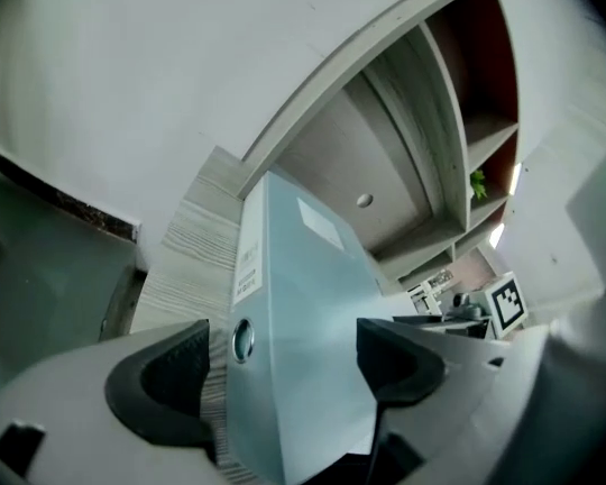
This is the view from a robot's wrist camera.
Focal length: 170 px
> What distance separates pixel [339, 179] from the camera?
around 39.6 cm
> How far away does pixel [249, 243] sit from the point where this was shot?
around 16.0 cm
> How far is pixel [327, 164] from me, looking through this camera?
around 36.0 cm
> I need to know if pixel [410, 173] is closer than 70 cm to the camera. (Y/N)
Y
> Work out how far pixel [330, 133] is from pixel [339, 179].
around 11.7 cm
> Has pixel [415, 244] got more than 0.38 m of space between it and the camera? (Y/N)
Y
